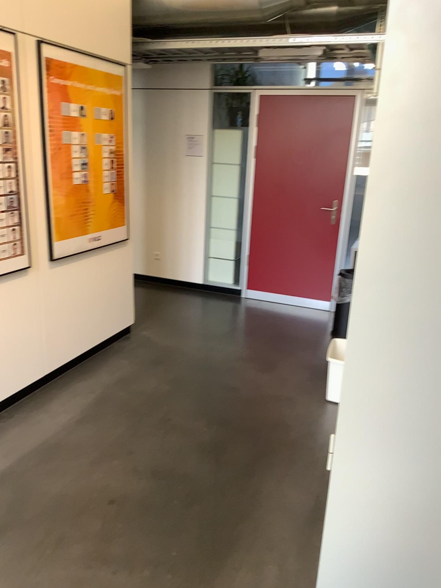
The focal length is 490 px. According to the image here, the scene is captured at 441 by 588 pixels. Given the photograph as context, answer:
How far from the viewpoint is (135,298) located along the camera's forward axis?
4805 mm

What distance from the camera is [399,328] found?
96cm

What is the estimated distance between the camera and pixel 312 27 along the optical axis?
4.03m

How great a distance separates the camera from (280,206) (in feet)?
16.4

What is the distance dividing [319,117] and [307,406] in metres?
2.91

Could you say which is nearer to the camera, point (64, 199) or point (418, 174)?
point (418, 174)

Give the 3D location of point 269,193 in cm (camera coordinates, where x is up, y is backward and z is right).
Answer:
(97, -499, 50)

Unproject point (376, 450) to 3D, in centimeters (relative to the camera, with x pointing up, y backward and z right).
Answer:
(-35, -104, 33)

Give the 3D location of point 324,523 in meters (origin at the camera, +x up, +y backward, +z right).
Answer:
(-0.57, -1.17, 0.25)

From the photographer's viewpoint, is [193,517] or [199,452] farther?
[199,452]

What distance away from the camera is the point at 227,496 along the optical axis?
2.34m

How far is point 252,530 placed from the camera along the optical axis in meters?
2.12

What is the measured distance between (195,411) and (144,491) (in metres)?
0.78

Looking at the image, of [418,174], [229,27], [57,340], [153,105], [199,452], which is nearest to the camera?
[418,174]

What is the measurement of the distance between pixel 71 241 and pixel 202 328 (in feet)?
5.01

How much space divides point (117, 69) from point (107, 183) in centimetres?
82

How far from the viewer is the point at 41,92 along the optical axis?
112 inches

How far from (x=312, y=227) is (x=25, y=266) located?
2.95m

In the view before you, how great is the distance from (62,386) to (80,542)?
1.42 meters

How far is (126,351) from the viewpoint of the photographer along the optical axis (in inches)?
151

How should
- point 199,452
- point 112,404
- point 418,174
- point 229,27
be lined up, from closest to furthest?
point 418,174
point 199,452
point 112,404
point 229,27

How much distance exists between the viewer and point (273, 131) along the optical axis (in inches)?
193
